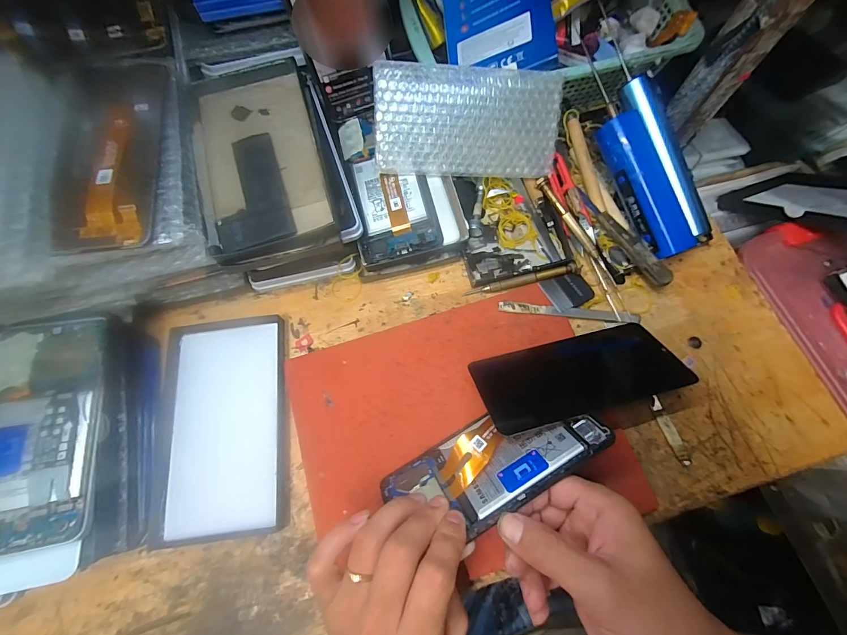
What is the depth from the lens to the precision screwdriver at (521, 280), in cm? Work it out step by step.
Edge pixels: (466, 295), (577, 265)
Physical size parallel to the image plane: about 10.7 cm
Size in the image = sqrt((577 - 466)^2 + (295 - 265)^2) = 115 px
Focal length: about 370 px
Distance from the camera = focal length * physical size / size in the image = 370 * 10.7 / 115 = 34.4 cm
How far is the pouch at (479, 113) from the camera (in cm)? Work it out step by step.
Edge pixels: (374, 117), (558, 124)
Physical size parallel to the image plane: about 16.5 cm
Size in the image = sqrt((558 - 374)^2 + (124 - 117)^2) = 184 px
Distance from the camera = focal length * physical size / size in the image = 370 * 16.5 / 184 = 33.2 cm
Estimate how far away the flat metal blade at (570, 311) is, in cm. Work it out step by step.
Edge pixels: (497, 306), (640, 319)
Physical size parallel to the image plane: about 13.0 cm
Size in the image = sqrt((640 - 497)^2 + (319 - 306)^2) = 144 px
Distance from the camera = focal length * physical size / size in the image = 370 * 13.0 / 144 = 33.4 cm
